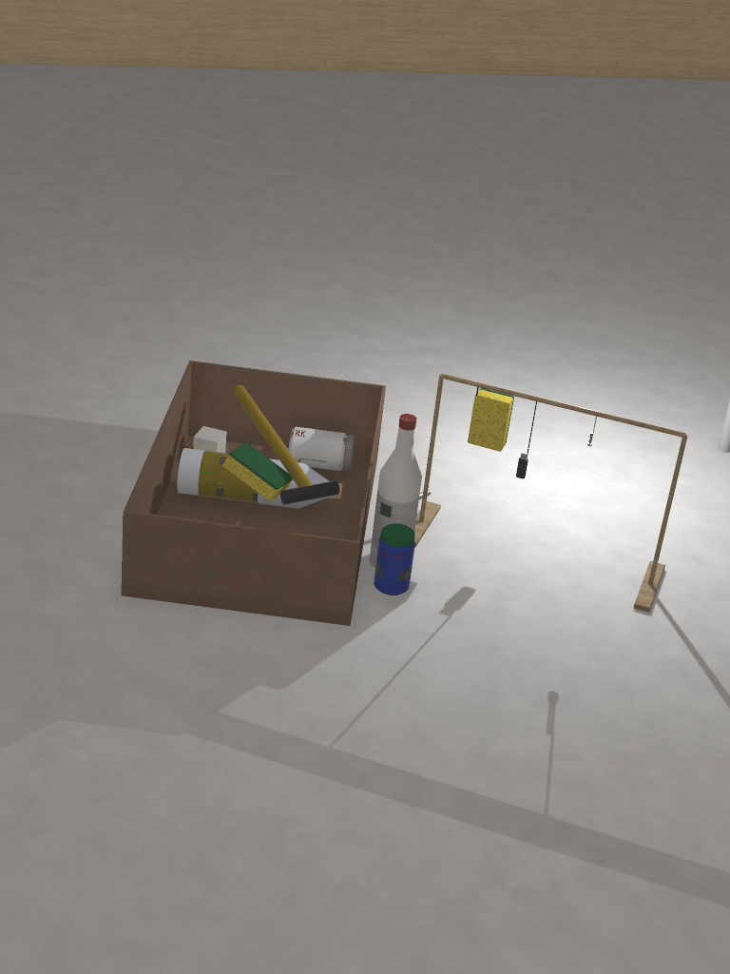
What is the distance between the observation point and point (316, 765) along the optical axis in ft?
7.456

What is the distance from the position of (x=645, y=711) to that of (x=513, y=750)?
10.28 inches

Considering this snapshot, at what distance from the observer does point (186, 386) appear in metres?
3.002

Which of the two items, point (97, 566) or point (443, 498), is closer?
point (97, 566)

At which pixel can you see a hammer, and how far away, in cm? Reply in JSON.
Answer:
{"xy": [285, 457], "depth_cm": 283.4}

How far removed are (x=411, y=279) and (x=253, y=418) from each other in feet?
3.846

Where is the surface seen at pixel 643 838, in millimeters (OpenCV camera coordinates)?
(408, 516, 2205)

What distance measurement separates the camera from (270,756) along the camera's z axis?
89.72 inches

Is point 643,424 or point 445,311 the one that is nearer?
point 643,424

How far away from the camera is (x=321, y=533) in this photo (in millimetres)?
2835

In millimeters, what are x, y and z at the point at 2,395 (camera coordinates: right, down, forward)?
(-769, -195, 3186)

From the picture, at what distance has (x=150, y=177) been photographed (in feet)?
14.580

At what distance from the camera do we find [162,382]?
3.309 meters

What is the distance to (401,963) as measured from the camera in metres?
1.956

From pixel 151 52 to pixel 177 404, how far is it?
9.569 ft

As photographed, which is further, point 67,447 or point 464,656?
point 67,447

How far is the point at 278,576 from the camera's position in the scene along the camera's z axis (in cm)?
255.3

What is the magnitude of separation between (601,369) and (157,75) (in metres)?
2.503

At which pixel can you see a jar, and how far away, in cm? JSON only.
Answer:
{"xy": [394, 559], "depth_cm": 263.9}
